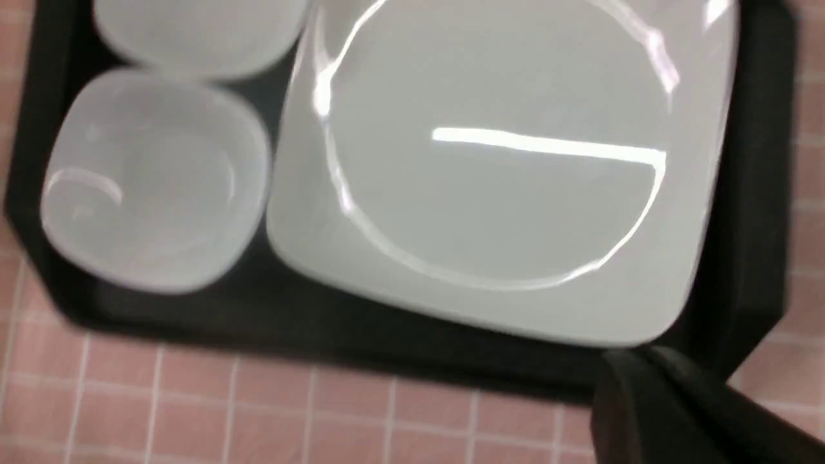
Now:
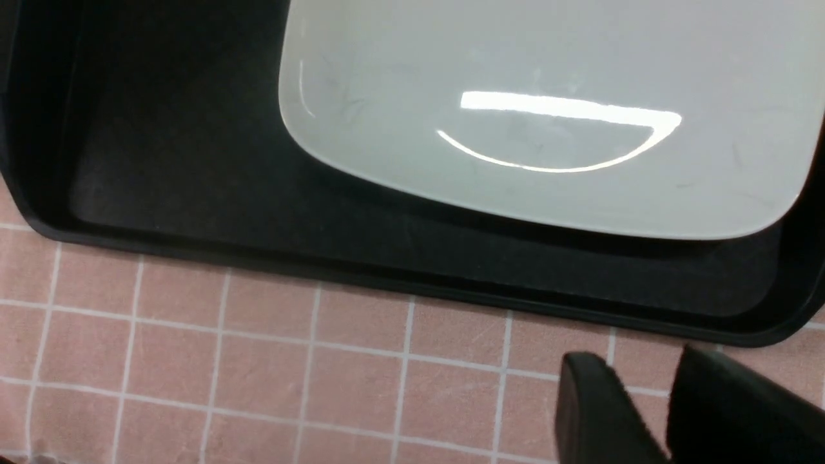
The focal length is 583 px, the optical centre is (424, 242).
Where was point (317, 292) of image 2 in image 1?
[312, 373]
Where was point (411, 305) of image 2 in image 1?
[393, 384]
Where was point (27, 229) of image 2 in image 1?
[60, 319]
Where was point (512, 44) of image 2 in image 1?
[475, 166]
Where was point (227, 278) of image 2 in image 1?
[236, 361]
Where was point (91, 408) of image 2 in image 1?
out of view
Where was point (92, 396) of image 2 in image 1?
[120, 461]
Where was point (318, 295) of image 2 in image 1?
[314, 375]
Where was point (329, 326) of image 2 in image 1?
[324, 400]
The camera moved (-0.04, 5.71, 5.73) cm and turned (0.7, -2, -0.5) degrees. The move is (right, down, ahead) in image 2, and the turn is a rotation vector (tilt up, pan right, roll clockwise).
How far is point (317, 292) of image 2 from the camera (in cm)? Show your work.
Same point in image 1: (312, 373)
Lens distortion: small
Without the rotation = (312, 373) rotated by (-0.7, 2, 0.5) degrees = (332, 379)
Shift in y = 379 - 292 = 87 px
Pixels from centre = 379 - 242 = 137 px
Depth = (focal length * move down - pixels from centre * move ahead) / shift = (583 * 5.71 - 137 * 5.73) / 87 = (3328.93 - 785.01) / 87 = 2543.92 / 87 = 29.2 cm
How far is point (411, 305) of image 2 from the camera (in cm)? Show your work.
Same point in image 1: (393, 384)
Lens distortion: small
Without the rotation = (393, 384) rotated by (-0.7, 2, 0.5) degrees = (412, 391)
Shift in y = 391 - 305 = 86 px
Pixels from centre = 391 - 242 = 149 px
Depth = (focal length * move down - pixels from centre * move ahead) / shift = (583 * 5.71 - 149 * 5.73) / 86 = (3328.93 - 853.77) / 86 = 2475.16 / 86 = 28.8 cm
